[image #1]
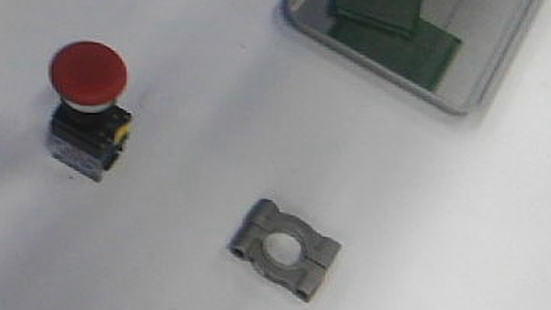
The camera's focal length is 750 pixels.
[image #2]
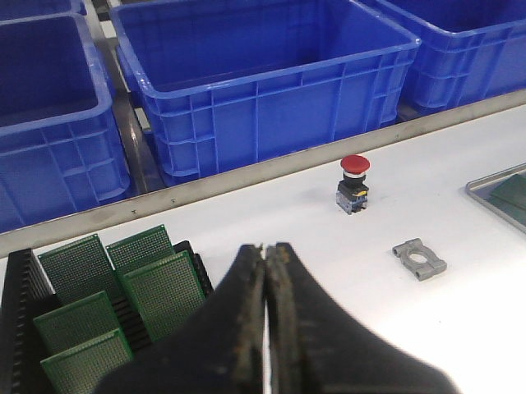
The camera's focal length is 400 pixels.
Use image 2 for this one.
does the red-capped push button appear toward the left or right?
Right.
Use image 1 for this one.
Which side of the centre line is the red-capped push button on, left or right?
Left.
